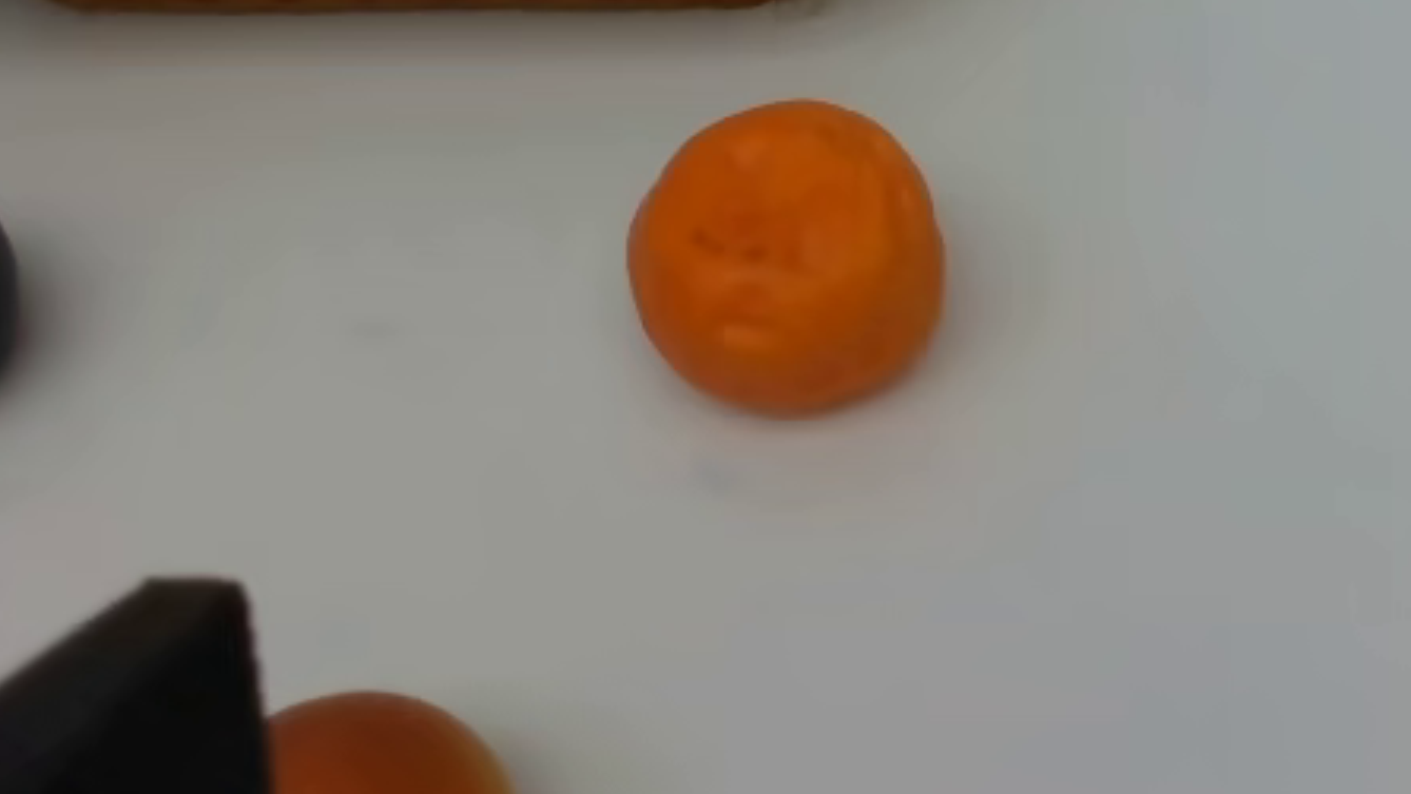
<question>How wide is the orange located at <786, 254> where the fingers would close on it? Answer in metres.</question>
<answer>approx. 0.071 m</answer>
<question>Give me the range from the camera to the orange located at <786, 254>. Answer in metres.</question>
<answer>approx. 0.419 m</answer>
